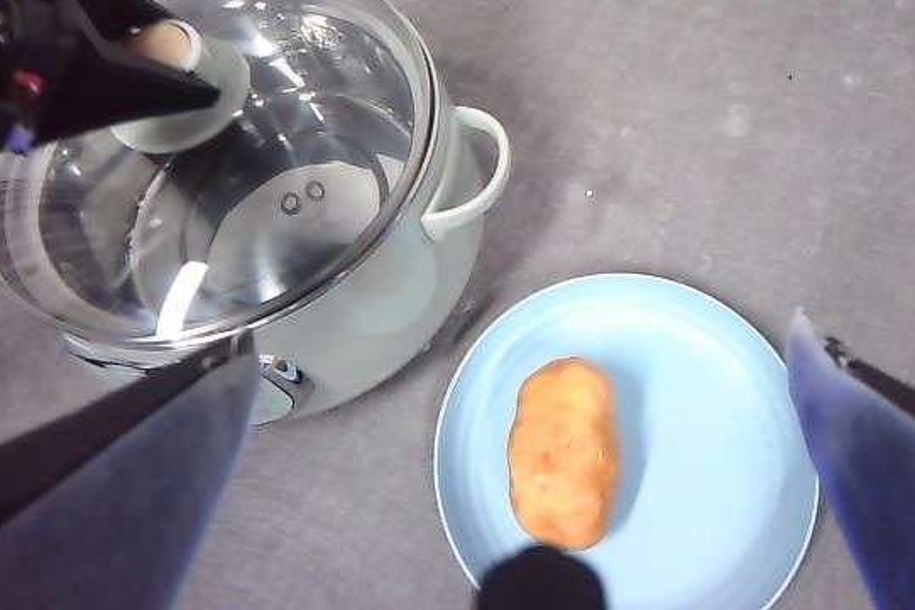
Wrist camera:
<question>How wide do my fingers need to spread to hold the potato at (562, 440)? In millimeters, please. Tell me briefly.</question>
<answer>Edge to edge, the potato at (562, 440) spans 54 mm.</answer>
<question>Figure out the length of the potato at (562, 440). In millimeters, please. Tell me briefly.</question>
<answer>Physically, the potato at (562, 440) is about 89 mm in length.</answer>
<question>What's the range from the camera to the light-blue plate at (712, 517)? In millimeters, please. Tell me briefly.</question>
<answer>The estimated depth of the light-blue plate at (712, 517) from the camera is 98 mm.</answer>
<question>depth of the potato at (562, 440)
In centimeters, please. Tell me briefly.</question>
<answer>From the viewpoint of this photo, the potato at (562, 440) is 37.5 cm away.</answer>
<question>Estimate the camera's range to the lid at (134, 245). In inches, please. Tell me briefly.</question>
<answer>The distance between the lens and the lid at (134, 245) is 18.0 in.</answer>
